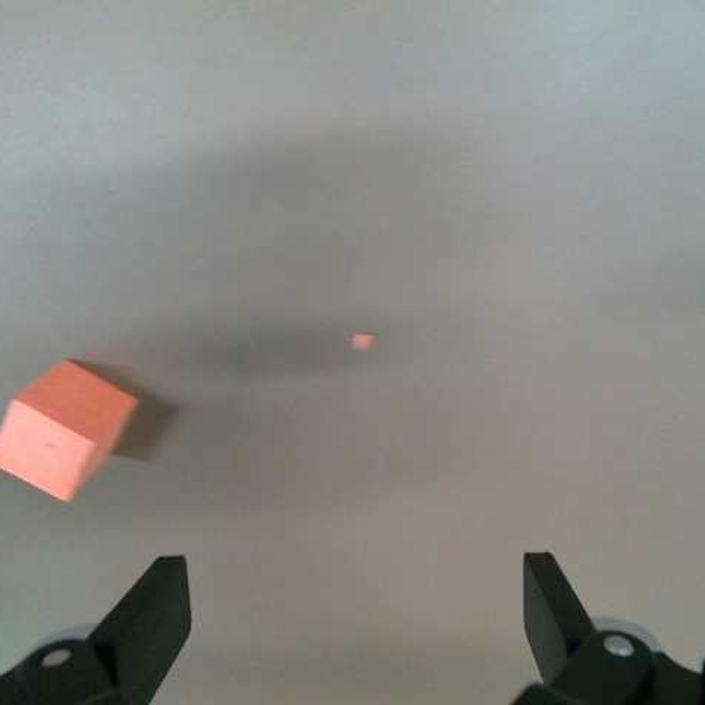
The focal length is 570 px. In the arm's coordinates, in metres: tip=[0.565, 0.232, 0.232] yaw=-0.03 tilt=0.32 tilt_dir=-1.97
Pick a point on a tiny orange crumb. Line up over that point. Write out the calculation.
Tiny orange crumb: at (363, 341)
Going straight down, the gripper lands at: (416, 300)
Gap right in the picture: about -0.037 m
Gap up in the picture: about -0.032 m
Picture right, in the arm's axes = (cos(yaw), sin(yaw)) = (cos(-0.03), sin(-0.03)) = (1.000, -0.030)
Picture up, in the arm's axes = (-sin(yaw), cos(yaw)) = (0.030, 1.000)
Move = gap right * picture right + gap up * picture up = -0.037 * (1.000, -0.030) + (-0.032) * (0.030, 1.000) = (-0.038, -0.031) m
Target = tip + move = (0.565, 0.232) + (-0.038, -0.031) = (0.527, 0.201) m
Length of the move = sqrt((-0.038)^2 + (-0.031)^2) = 0.049 m
Lined up already (within 0.02 m)? 0.049 >= 0.02, so no
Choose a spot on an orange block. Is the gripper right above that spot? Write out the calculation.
Orange block: at (59, 428)
Going straight down, the gripper lands at: (416, 300)
Gap right in the picture: about -0.242 m
Gap up in the picture: about -0.080 m
Picture right, in the arm's axes = (cos(yaw), sin(yaw)) = (cos(-0.03), sin(-0.03)) = (1.000, -0.030)
Picture up, in the arm's axes = (-sin(yaw), cos(yaw)) = (0.030, 1.000)
Move = gap right * picture right + gap up * picture up = -0.242 * (1.000, -0.030) + (-0.080) * (0.030, 1.000) = (-0.244, -0.073) m
Target = tip + move = (0.565, 0.232) + (-0.244, -0.073) = (0.321, 0.159) m
Length of the move = sqrt((-0.244)^2 + (-0.073)^2) = 0.255 m
Lined up (within 0.02 m)? 0.255 >= 0.02, so no
